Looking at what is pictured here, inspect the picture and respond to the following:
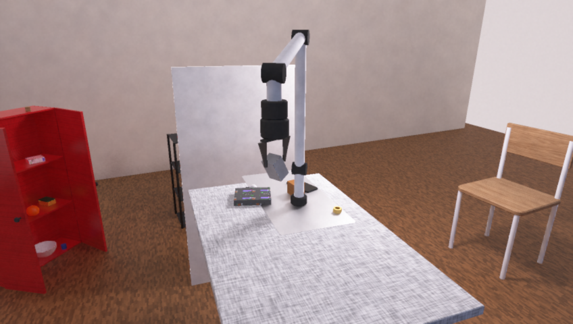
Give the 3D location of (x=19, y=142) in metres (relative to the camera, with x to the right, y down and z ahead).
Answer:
(-1.663, -0.124, 2.248)

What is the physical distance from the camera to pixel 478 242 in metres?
2.59

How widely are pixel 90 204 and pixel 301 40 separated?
6.245 ft

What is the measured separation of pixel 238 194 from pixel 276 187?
0.682 feet

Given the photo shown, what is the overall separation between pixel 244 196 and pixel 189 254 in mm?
762

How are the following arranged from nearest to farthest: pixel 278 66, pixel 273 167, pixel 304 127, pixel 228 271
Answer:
pixel 278 66 < pixel 273 167 < pixel 228 271 < pixel 304 127

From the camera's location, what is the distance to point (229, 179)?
1.99 meters

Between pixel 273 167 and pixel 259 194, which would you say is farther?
pixel 259 194

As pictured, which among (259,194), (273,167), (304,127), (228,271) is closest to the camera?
(273,167)

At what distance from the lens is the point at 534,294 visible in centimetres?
206.3

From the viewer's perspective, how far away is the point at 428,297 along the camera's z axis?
3.157 ft

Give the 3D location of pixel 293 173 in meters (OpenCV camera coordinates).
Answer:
(0.028, 0.044, 1.440)

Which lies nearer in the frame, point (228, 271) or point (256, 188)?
point (228, 271)

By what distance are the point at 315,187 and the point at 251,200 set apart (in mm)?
325

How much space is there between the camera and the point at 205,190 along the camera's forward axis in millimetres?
1631

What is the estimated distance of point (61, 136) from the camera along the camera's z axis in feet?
7.53

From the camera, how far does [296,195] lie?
147.3 cm

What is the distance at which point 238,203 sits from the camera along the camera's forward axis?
4.833 feet

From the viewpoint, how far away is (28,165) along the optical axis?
216.9 cm

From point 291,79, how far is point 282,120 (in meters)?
1.04

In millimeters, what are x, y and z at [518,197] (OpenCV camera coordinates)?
(1427, 218, 2221)

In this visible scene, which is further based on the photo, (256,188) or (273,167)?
(256,188)

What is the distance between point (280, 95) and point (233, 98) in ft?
3.16
